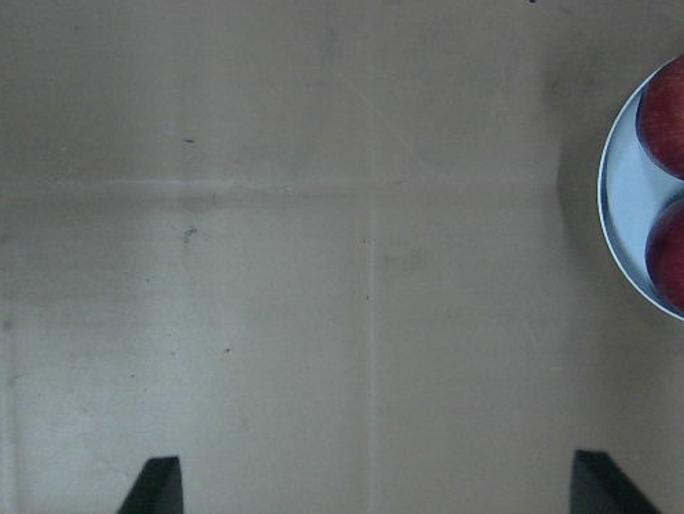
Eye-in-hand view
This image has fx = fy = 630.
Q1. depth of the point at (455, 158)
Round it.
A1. About 41 centimetres.

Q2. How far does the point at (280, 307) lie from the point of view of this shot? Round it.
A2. About 42 centimetres.

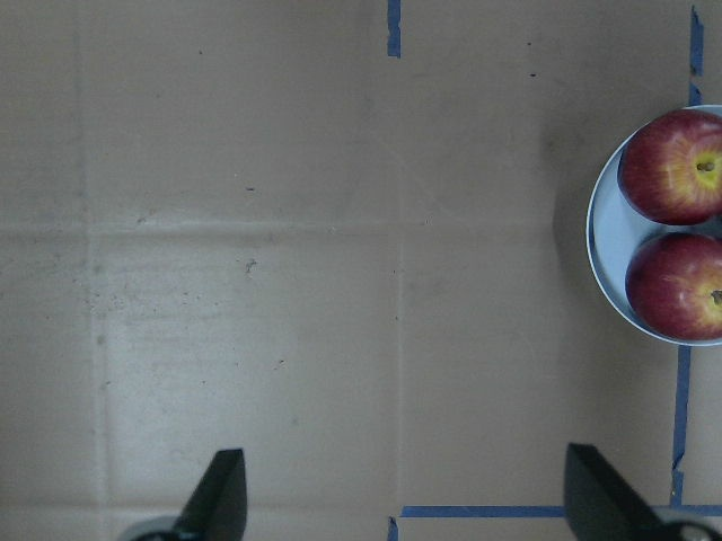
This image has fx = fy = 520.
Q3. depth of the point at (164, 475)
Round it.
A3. About 43 centimetres.

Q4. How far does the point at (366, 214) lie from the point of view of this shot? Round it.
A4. About 41 centimetres.

